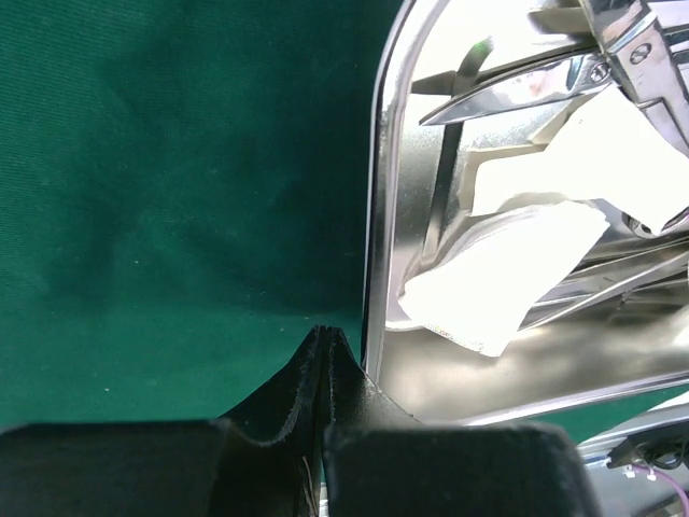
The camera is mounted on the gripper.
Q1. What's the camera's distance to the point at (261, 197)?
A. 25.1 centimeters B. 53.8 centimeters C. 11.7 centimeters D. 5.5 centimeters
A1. C

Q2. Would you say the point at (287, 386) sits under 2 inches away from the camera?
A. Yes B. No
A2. B

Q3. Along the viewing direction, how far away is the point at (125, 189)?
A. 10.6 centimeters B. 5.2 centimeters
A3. A

